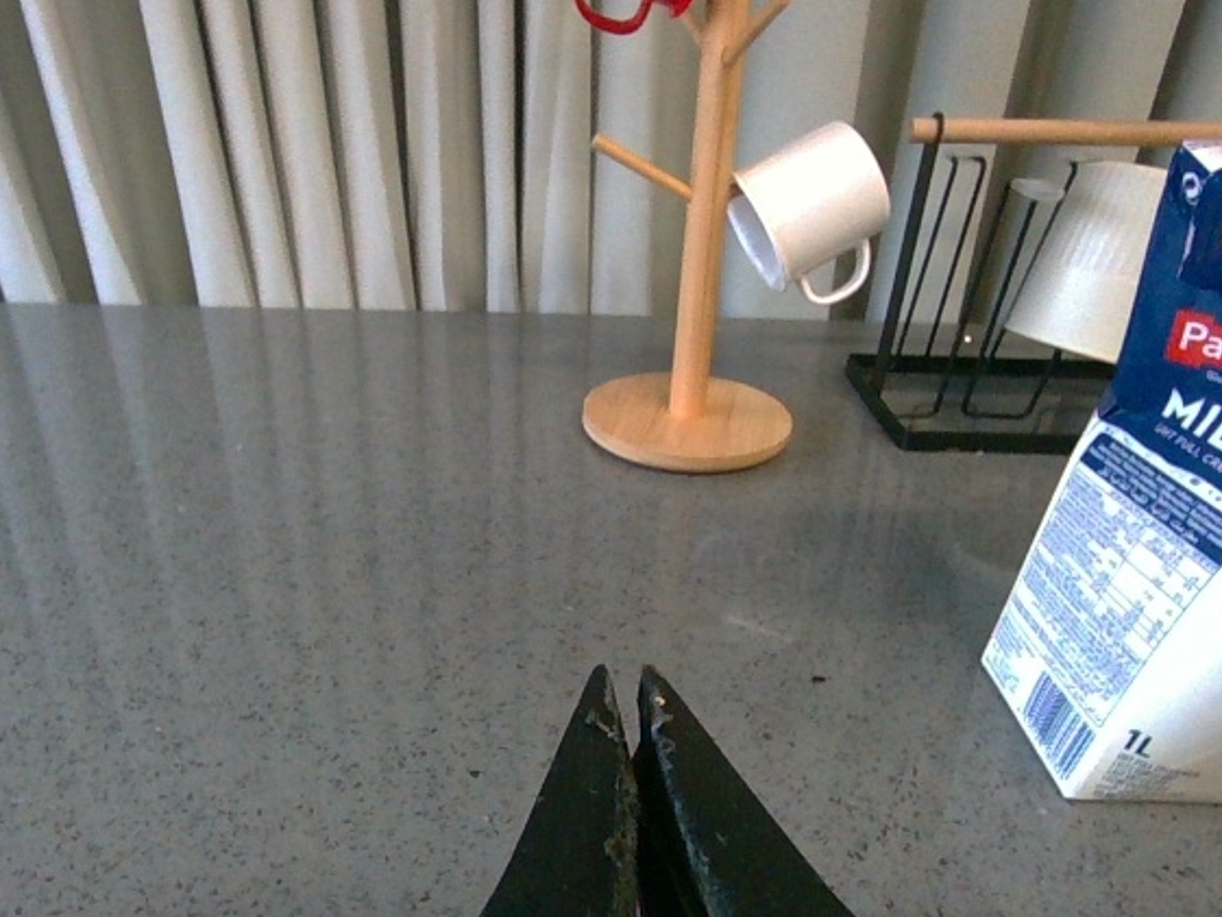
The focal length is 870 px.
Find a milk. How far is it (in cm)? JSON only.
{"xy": [1140, 549], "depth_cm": 26.7}
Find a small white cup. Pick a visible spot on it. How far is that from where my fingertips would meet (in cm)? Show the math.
Where the fingertips would meet: pixel (605, 680), depth ≈ 10.2 cm
Small white cup: pixel (809, 208), depth ≈ 45.1 cm
Forward = object depth - fingertip depth = 45.1 - 10.2 = 34.9 cm
Right of the fingertips ≈ 13.7 cm
Down from the fingertips ≈ -17.2 cm
Straight-line distance = √(forward² + right² + down²) = √(34.9² + 13.7² + (-17.2)²) = 41.2 cm
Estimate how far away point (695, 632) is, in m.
0.362
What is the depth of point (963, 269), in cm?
68.0
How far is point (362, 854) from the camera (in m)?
0.262
